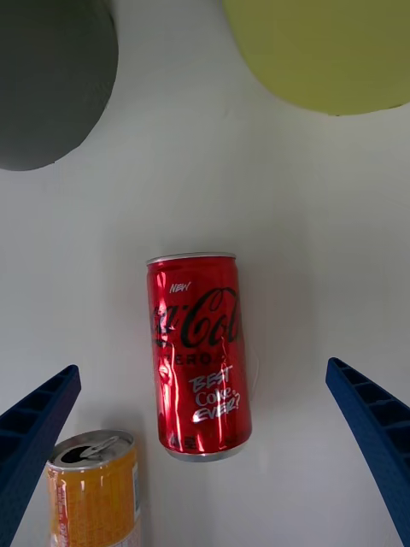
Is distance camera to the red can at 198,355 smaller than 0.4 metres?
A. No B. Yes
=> B.
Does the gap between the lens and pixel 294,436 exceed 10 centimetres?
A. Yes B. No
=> A.
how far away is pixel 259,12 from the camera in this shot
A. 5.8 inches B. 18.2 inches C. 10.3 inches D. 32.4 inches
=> A.
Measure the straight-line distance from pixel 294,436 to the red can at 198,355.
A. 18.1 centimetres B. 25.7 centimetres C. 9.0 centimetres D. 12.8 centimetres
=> C.
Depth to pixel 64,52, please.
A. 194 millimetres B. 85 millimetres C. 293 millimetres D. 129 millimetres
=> A.
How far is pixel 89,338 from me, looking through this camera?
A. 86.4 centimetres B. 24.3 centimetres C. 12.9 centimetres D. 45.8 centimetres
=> B.
